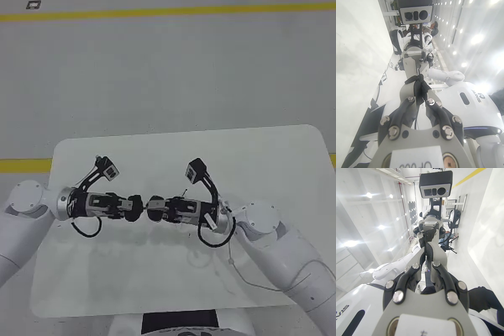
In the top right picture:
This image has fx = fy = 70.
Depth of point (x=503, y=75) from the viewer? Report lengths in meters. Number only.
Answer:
2.329
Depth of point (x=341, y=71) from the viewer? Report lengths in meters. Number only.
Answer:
0.243
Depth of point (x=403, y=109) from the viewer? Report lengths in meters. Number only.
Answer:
0.075
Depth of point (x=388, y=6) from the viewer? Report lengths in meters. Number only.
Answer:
1.952
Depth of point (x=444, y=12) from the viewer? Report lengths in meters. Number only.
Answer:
5.148
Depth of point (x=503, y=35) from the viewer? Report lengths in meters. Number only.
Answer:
2.321
